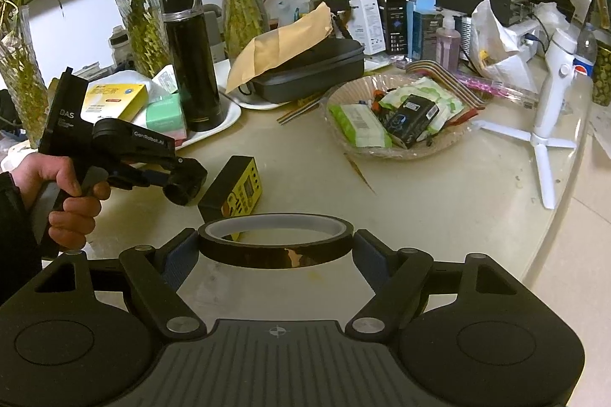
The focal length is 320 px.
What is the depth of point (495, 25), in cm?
44.6
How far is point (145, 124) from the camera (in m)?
0.446
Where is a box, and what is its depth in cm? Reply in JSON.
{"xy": [120, 101], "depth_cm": 43.1}
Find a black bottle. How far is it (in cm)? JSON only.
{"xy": [181, 0], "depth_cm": 39.0}
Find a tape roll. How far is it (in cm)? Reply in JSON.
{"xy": [235, 253], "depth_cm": 10.8}
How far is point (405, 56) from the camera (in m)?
0.673
